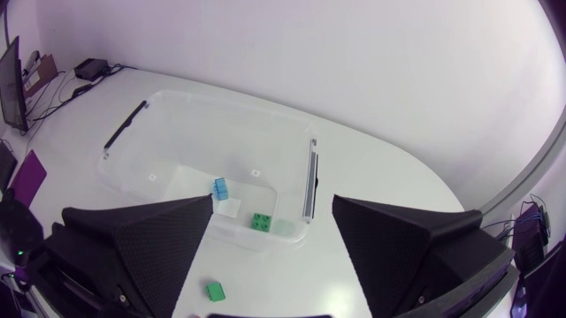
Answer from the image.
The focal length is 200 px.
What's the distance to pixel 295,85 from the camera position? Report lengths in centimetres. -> 56.0
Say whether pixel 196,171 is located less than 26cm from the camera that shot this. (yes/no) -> no
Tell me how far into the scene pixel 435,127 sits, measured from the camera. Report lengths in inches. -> 19.2
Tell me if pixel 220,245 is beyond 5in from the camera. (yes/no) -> yes
